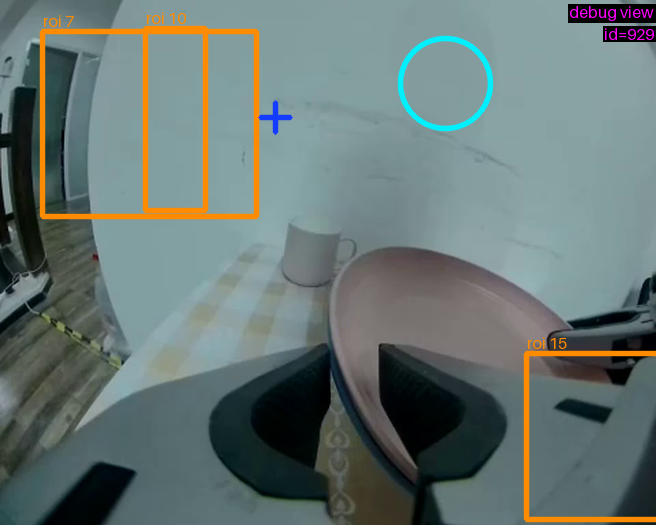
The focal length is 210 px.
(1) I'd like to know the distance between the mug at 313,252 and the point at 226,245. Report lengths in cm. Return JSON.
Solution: {"estimate_cm": 24.1}
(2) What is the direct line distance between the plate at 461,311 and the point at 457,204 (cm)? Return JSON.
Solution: {"estimate_cm": 27.8}
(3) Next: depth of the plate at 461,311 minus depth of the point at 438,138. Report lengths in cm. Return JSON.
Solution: {"estimate_cm": -13.4}
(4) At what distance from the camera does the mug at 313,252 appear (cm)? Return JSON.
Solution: {"estimate_cm": 29.6}
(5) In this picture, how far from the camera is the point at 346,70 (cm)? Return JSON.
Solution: {"estimate_cm": 27.3}
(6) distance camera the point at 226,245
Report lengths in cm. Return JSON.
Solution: {"estimate_cm": 42.9}
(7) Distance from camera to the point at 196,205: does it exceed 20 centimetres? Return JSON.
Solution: {"estimate": true}
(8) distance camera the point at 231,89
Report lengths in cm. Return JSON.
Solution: {"estimate_cm": 29.9}
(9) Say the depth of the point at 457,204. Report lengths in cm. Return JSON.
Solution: {"estimate_cm": 35.5}
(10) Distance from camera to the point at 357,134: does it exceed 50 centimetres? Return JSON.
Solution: {"estimate": false}
